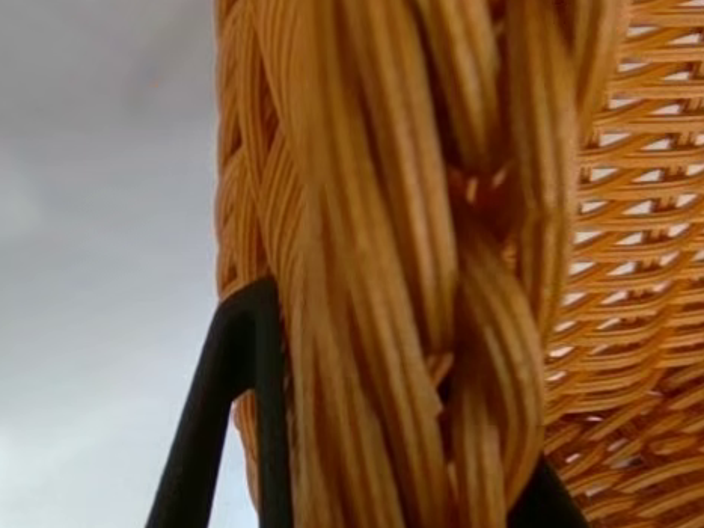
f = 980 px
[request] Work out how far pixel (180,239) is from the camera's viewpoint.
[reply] about 25.6 centimeters
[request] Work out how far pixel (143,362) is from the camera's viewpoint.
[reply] about 27.7 centimeters
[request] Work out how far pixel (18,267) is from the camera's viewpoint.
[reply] about 22.7 centimeters
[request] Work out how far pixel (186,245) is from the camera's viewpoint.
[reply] about 26.0 centimeters
